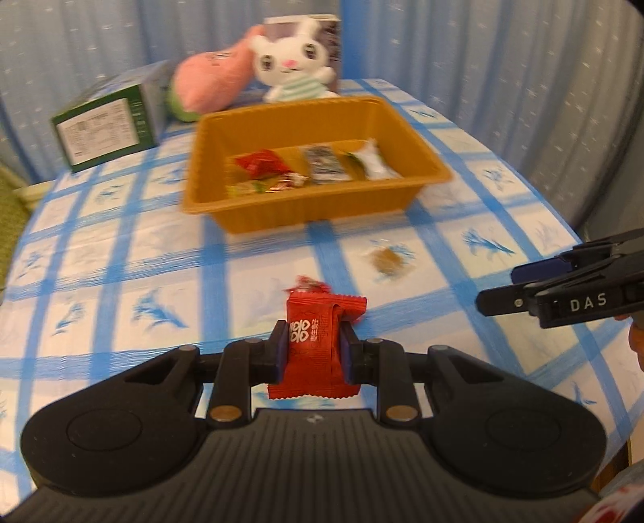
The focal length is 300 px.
Looking through the camera, the green box located at (107,131) is about 16.1 inches away.
Straight-line distance, the white plush rabbit located at (296,66) to the green box located at (107,131): 13.8 inches.
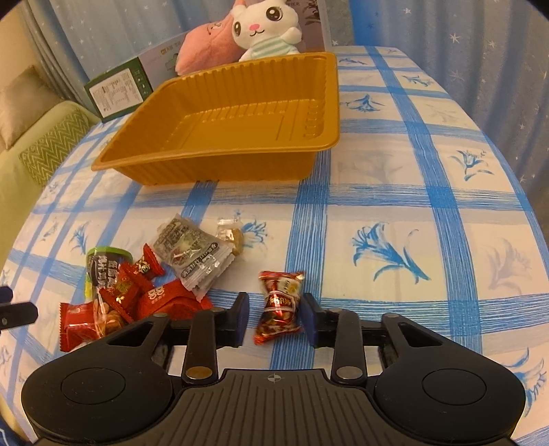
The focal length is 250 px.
Looking through the camera, the crinkly red foil candy located at (280,305) is about 6.2 inches away.
Straight-line distance, point (256,179) to the crinkly red foil candy located at (280,305): 5.4 inches.
